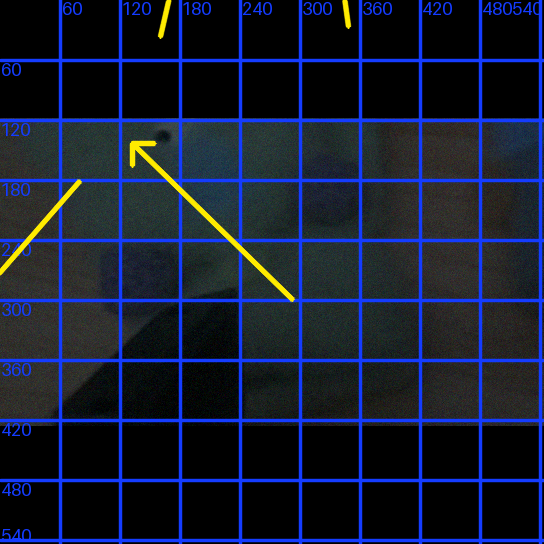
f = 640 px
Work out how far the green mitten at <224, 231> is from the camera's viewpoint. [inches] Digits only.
5.7
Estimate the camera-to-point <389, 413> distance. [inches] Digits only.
5.1
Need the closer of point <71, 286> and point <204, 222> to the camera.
point <204, 222>
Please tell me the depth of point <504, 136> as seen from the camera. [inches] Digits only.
6.1
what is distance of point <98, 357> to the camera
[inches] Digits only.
6.2
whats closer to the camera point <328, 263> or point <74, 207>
point <328, 263>
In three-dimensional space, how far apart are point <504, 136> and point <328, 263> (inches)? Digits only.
2.3
